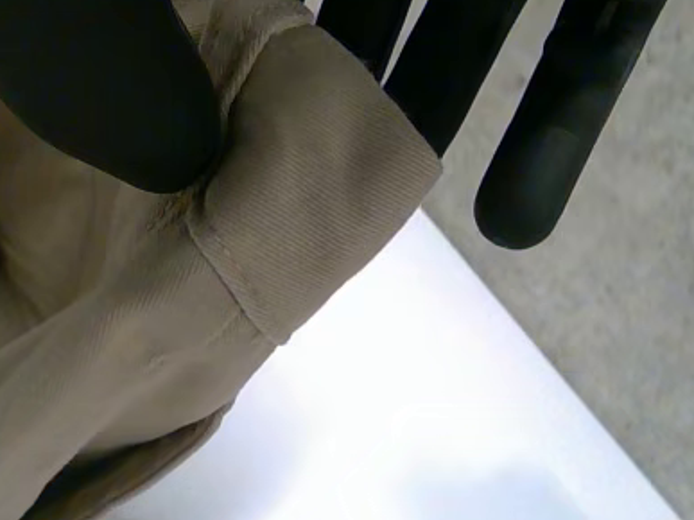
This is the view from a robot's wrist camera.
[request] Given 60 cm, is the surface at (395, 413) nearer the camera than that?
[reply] Yes
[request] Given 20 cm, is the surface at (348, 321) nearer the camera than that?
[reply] No
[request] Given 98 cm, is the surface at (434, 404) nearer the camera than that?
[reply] Yes
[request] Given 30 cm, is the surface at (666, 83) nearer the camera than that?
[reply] No
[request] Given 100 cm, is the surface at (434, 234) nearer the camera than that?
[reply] Yes
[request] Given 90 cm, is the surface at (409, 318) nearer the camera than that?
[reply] Yes
